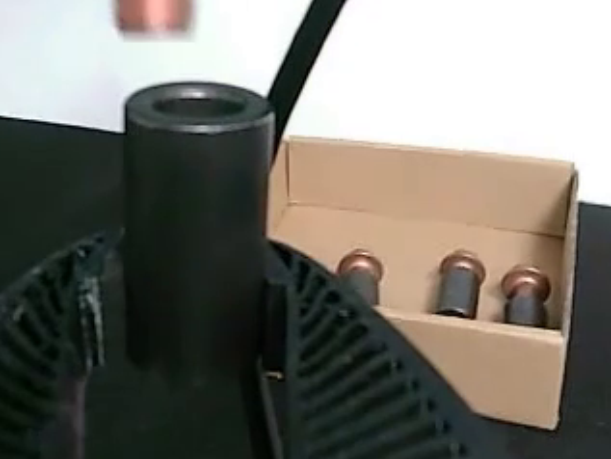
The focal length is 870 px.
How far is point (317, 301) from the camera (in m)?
0.117
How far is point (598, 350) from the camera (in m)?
0.385
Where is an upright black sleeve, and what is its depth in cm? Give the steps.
Position in the image: (199, 164)
Endpoints: (195, 377), (200, 82)
Size in pixels = sqrt((200 - 195)^2 + (377 - 82)^2) = 295 px
Real size: about 4.3 cm
Distance from the camera = focal length * real size / size in pixels = 870 * 4.3 / 295 = 12.7 cm
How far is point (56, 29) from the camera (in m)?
0.654
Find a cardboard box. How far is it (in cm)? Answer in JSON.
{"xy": [505, 373], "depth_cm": 33.3}
